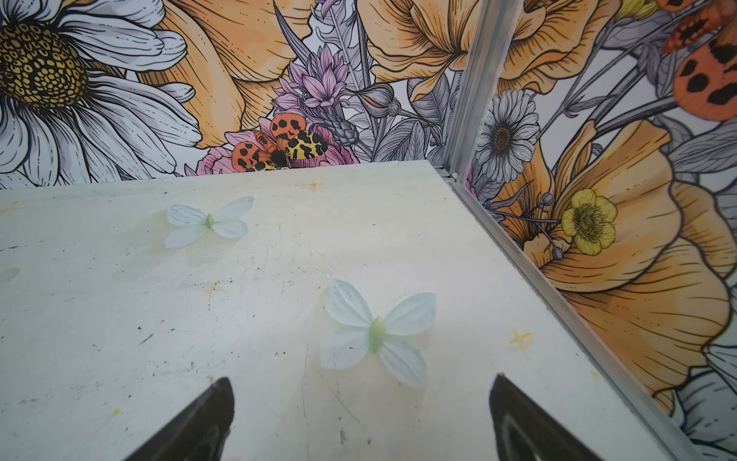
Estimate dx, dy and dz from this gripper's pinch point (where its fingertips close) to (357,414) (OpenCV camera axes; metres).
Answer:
(-0.004, 0.061, 0.081)

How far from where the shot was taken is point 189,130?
378mm

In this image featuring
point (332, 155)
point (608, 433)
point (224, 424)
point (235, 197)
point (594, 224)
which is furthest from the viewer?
point (332, 155)

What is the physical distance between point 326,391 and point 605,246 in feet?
0.968

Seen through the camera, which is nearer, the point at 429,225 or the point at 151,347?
the point at 151,347

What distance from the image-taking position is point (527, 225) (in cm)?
34.8

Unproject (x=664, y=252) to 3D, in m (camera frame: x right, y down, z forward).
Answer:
(0.253, 0.011, 0.215)

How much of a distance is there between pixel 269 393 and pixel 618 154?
0.355 m

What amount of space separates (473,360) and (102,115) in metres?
0.519

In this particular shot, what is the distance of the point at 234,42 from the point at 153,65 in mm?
105

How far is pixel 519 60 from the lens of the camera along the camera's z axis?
328 mm

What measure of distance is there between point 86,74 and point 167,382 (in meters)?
0.370

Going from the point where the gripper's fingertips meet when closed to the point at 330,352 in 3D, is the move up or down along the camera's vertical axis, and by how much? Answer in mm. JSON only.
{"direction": "down", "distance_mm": 35}

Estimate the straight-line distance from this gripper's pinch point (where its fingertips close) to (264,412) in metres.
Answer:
0.120

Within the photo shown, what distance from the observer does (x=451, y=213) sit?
0.344 m

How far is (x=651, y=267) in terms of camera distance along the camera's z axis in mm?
225

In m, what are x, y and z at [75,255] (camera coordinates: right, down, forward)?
(-0.304, 0.017, 0.272)

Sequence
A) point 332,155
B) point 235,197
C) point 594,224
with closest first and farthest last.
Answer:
point 594,224 < point 235,197 < point 332,155

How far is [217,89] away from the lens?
1.170 ft

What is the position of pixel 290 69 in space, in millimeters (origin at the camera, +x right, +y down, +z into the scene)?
(-101, -221, 361)

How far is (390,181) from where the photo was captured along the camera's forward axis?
0.393 meters

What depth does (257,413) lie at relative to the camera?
0.573ft

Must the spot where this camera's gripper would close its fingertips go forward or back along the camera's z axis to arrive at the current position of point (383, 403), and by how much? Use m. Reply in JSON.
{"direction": "forward", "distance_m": 0.087}

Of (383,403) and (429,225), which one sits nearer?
(383,403)

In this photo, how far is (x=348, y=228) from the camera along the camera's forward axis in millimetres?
316

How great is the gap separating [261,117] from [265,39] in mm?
93

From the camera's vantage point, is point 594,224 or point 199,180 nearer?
point 594,224
